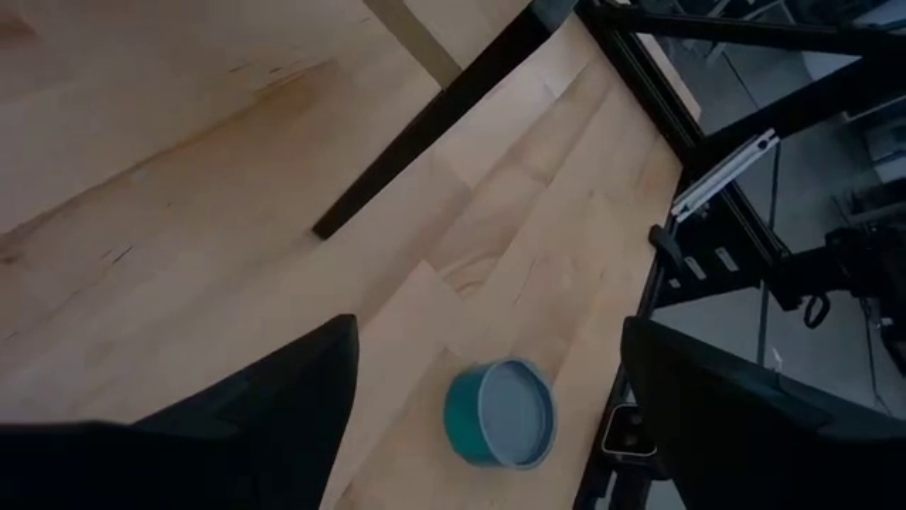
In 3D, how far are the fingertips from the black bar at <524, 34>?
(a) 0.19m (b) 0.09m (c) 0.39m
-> b
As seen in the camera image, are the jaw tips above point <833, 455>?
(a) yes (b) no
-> a
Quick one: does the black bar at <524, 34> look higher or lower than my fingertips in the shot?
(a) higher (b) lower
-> a
